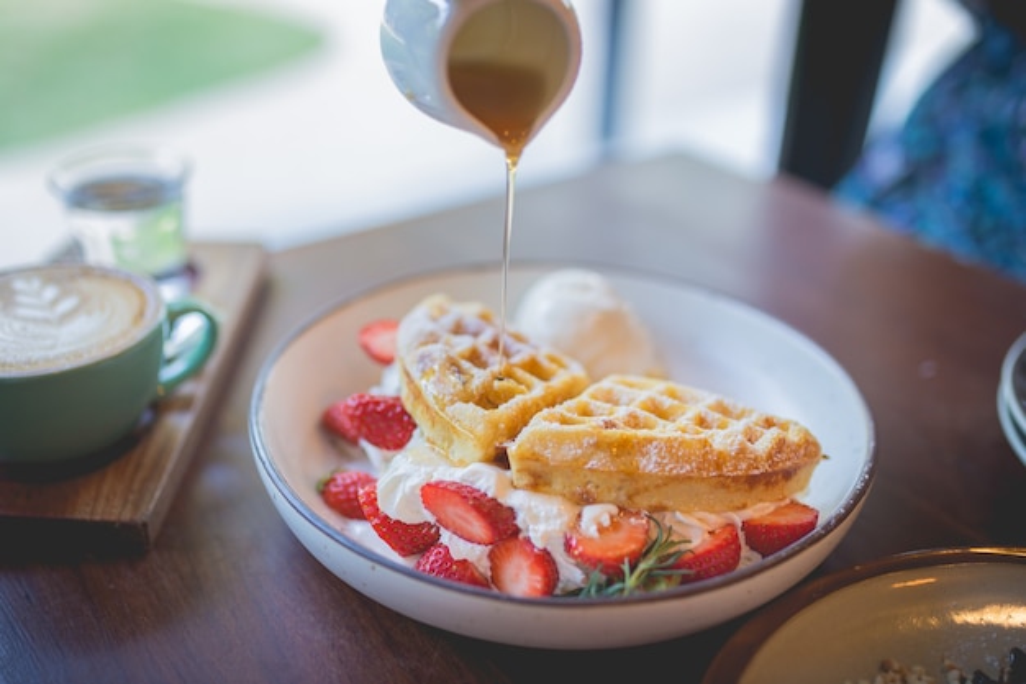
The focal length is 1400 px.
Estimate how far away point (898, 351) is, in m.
0.647
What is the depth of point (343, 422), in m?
0.554
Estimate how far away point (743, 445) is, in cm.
49.1
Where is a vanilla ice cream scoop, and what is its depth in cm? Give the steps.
Pixel: (587, 323)
Edge pixels: (528, 291), (659, 364)
Span in the image = √((659 - 528)² + (364 - 291)²) = 150 px
True span ≈ 6.5 cm
Depth = focal length · true span / span in the image = 1400 · 6.5 / 150 = 60.7 cm
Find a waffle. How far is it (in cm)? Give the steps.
Pixel: (661, 448)
Edge pixels: (510, 445), (818, 455)
Span in the image = √((818 - 510)² + (455 - 445)²) = 308 px
True span ≈ 10.7 cm
Depth = focal length · true span / span in the image = 1400 · 10.7 / 308 = 48.6 cm
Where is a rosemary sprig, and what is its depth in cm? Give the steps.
Pixel: (643, 568)
Edge pixels: (572, 594), (684, 542)
Span in the image = √((684 - 572)² + (594 - 542)²) = 123 px
True span ≈ 4.1 cm
Depth = focal length · true span / span in the image = 1400 · 4.1 / 123 = 46.7 cm
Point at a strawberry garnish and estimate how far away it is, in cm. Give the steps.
Pixel: (469, 512)
Edge pixels: (420, 489), (517, 533)
Span in the image = √((517 - 420)² + (533 - 489)²) = 107 px
True span ≈ 3.6 cm
Depth = focal length · true span / span in the image = 1400 · 3.6 / 107 = 47.1 cm
